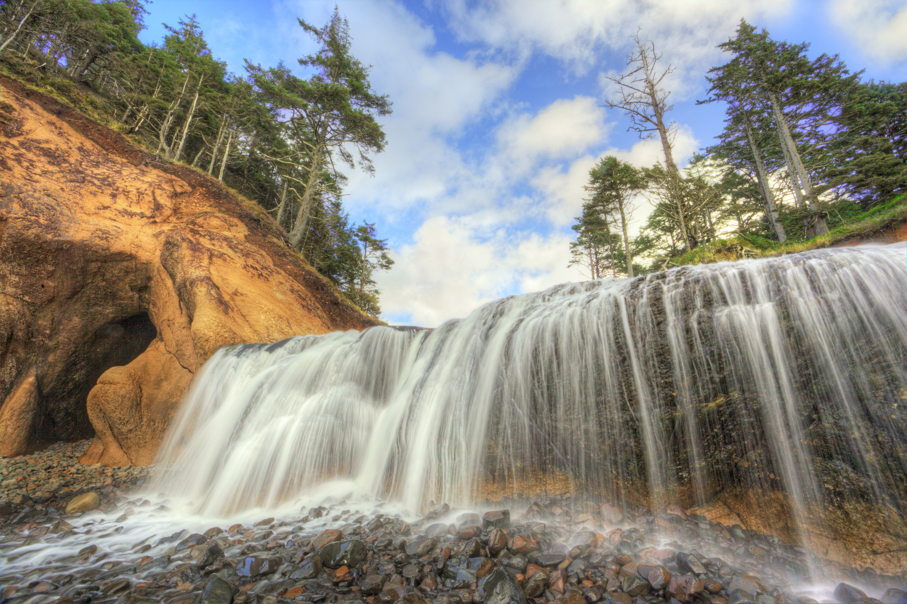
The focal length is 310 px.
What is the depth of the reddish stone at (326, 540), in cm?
304.7
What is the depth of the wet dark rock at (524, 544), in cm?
263.5
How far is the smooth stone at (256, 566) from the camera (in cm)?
251.0
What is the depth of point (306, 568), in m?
2.457
